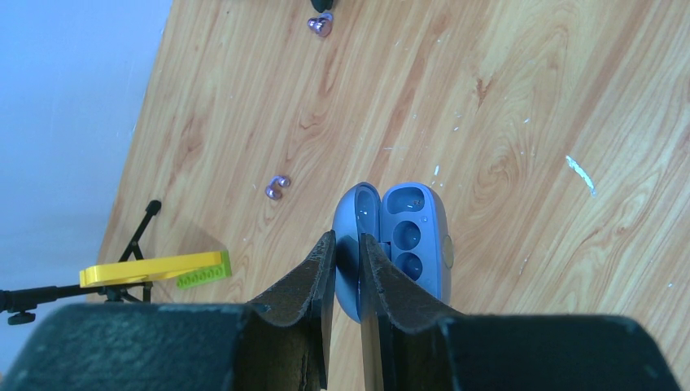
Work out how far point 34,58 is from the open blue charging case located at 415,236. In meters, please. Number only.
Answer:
0.552
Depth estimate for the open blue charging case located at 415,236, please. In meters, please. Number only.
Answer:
0.158
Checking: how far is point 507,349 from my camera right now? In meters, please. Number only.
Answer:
0.033
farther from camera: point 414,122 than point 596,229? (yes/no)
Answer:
Yes
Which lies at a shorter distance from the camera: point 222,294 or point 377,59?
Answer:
point 377,59
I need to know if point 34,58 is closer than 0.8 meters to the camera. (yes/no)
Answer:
Yes
